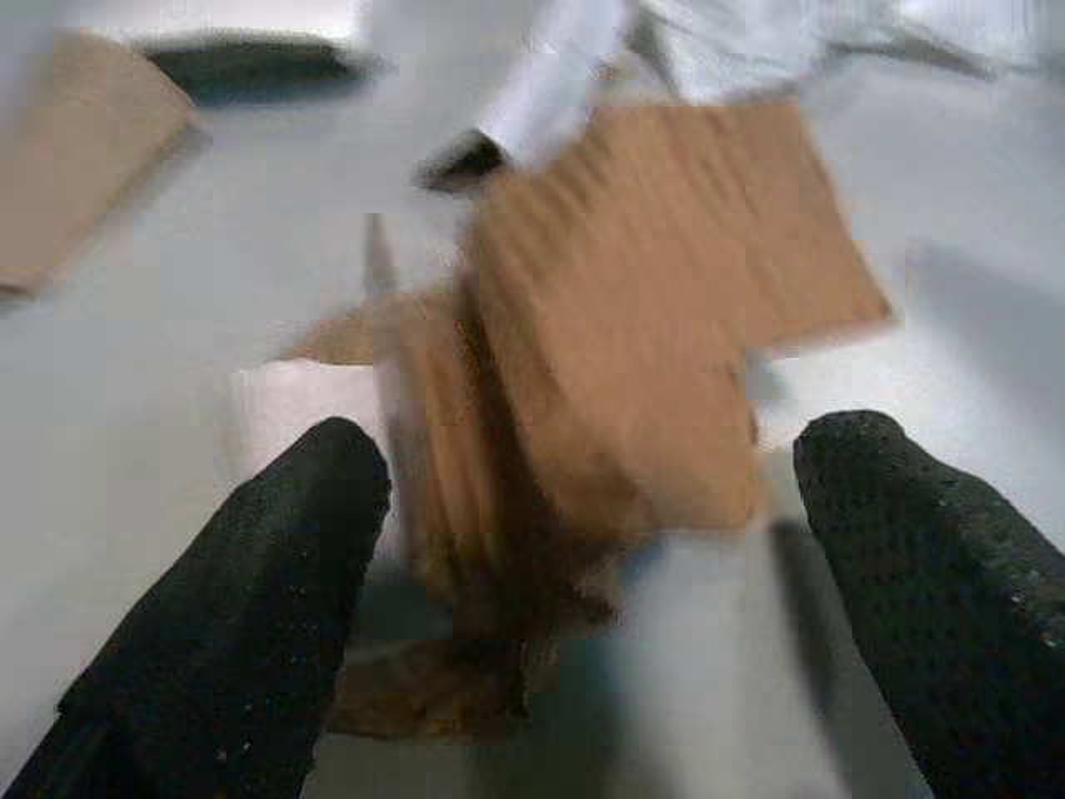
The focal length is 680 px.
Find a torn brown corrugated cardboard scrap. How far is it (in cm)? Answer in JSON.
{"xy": [574, 367], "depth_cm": 7.4}
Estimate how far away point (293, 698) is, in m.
0.070
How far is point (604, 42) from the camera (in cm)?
20.6
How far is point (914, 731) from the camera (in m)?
0.073
